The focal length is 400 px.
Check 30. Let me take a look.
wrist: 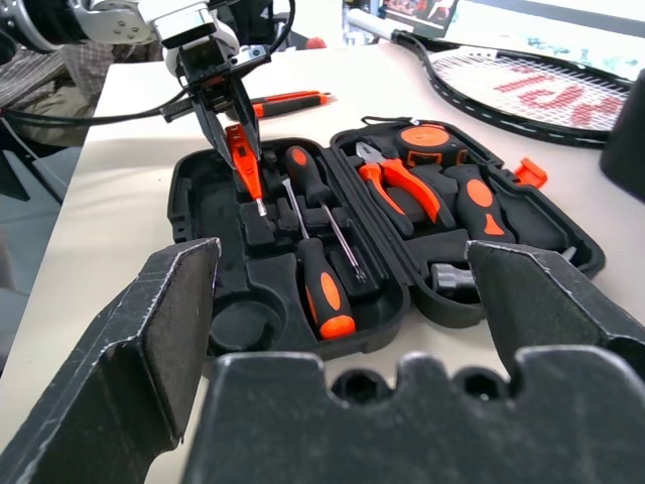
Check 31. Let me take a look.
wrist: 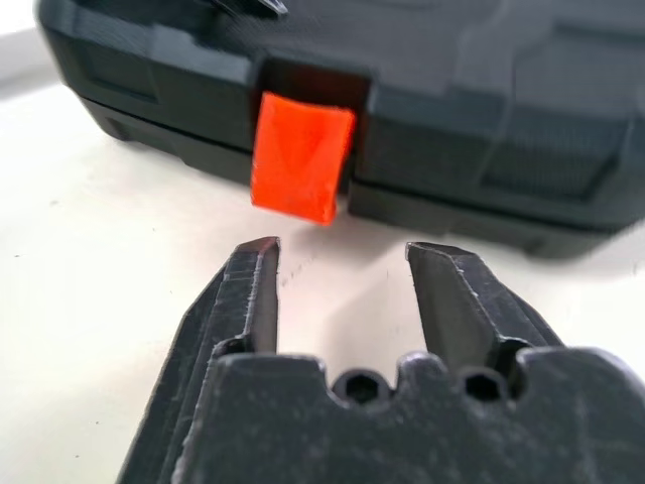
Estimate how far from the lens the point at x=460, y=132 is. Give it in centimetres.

Maybe 11 cm.

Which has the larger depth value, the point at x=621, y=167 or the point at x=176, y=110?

The point at x=176, y=110 sits farther back.

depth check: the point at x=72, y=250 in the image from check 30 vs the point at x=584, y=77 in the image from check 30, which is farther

That's the point at x=584, y=77 in the image from check 30.

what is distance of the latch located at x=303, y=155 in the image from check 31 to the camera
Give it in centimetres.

Around 12 cm.

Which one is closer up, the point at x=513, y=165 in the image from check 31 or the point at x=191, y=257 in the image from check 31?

Looks like the point at x=513, y=165 in the image from check 31.

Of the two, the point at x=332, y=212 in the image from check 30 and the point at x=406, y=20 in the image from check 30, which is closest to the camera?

The point at x=332, y=212 in the image from check 30 is the nearer one.

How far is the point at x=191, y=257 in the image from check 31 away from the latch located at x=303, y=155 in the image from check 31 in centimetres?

About 6 cm, straight-line.

